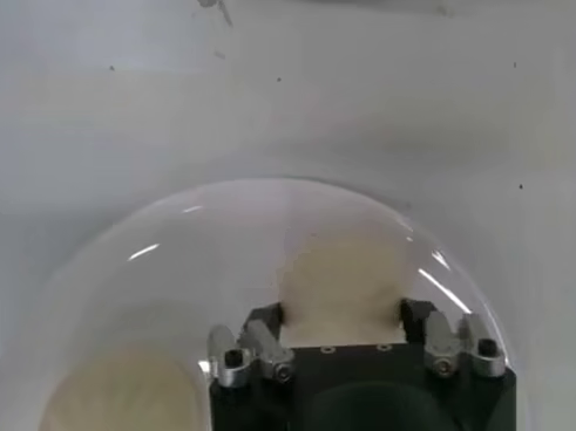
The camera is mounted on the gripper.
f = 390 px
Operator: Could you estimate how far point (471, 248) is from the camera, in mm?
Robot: 264 millimetres.
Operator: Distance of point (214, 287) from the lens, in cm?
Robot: 24.7 centimetres.
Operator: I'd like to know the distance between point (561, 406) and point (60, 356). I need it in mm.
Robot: 334 millimetres.
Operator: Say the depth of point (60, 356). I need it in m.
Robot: 0.240 metres.
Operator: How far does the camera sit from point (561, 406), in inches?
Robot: 10.0 inches.
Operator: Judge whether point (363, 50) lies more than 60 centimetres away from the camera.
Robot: No.
